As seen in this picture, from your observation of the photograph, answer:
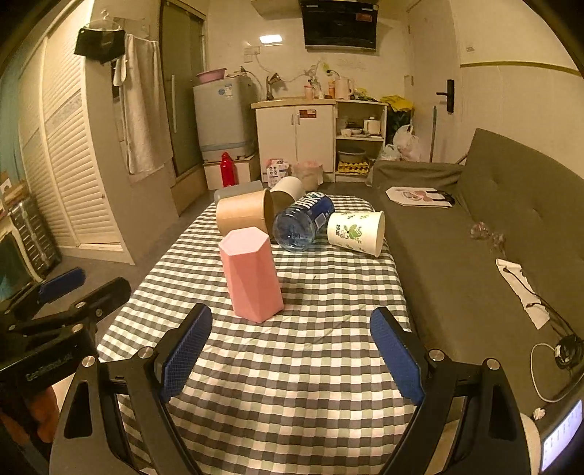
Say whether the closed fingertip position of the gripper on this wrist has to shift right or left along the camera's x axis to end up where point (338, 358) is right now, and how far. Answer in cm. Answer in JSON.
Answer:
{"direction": "right", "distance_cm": 4.5}

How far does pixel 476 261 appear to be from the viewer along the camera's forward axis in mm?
591

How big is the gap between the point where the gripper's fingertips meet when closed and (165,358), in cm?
8.0

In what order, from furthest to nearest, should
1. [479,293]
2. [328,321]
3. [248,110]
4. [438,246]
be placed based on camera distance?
[248,110], [438,246], [479,293], [328,321]

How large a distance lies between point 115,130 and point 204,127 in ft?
3.35

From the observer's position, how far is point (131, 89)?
0.83 m

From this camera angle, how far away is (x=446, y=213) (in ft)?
2.85

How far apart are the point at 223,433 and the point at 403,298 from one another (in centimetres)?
26.2

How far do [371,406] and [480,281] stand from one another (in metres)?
0.63

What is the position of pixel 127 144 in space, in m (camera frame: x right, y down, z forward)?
(-0.979, -0.601, 0.974)

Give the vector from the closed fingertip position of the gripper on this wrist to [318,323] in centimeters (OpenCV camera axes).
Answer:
(2.9, 5.3, 11.6)

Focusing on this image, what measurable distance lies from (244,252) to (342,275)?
0.16 m

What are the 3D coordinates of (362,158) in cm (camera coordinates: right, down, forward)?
(68.5, -85.1, 202.0)

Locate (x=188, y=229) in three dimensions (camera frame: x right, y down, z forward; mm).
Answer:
(-224, -34, 448)

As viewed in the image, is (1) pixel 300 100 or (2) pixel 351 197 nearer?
(2) pixel 351 197

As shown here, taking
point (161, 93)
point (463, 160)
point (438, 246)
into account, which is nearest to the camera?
point (438, 246)

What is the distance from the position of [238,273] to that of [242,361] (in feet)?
0.31

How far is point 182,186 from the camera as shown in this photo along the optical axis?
1711 mm

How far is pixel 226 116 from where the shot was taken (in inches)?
66.87

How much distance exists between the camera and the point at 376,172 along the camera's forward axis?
1111 millimetres

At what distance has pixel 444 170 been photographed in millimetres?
1014

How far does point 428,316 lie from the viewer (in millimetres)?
501

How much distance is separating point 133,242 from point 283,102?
1.64 m

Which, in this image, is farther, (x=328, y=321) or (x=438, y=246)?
(x=438, y=246)

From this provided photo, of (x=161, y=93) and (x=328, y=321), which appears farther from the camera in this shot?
(x=161, y=93)

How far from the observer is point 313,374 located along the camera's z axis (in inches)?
7.61

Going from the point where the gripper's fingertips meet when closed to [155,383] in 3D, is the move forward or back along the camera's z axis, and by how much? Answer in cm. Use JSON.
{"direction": "back", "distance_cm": 7.4}
